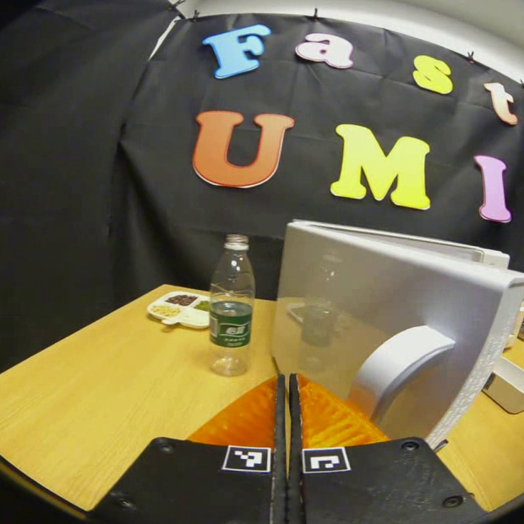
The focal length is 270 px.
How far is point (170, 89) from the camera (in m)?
0.64
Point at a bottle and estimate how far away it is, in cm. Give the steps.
Pixel: (232, 277)
Edge pixels: (210, 303), (253, 306)
Size in the image = sqrt((253 - 210)^2 + (306 - 303)^2) = 43 px
Actual size: about 5.4 cm
Depth = focal length * actual size / size in the image = 270 * 5.4 / 43 = 33.9 cm
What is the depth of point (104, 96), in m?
0.48
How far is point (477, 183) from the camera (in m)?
0.76
